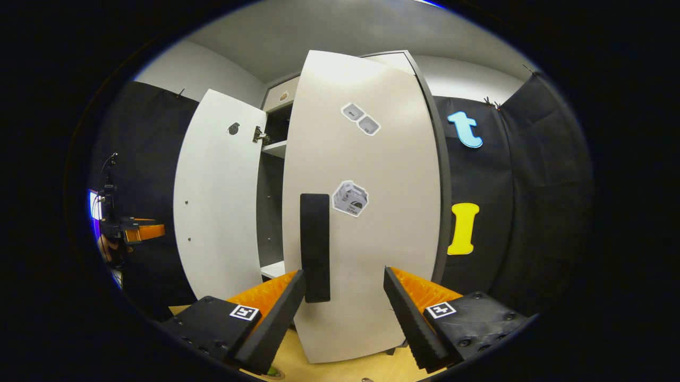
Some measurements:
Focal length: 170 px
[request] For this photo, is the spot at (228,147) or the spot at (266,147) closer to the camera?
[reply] the spot at (228,147)
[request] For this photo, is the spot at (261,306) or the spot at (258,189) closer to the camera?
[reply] the spot at (261,306)
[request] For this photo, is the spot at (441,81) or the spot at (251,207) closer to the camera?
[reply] the spot at (251,207)
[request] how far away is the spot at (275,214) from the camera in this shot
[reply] 55.1 centimeters
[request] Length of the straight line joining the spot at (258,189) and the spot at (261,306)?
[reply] 46.7 centimeters
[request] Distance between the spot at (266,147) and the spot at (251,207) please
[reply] 21.9 centimeters
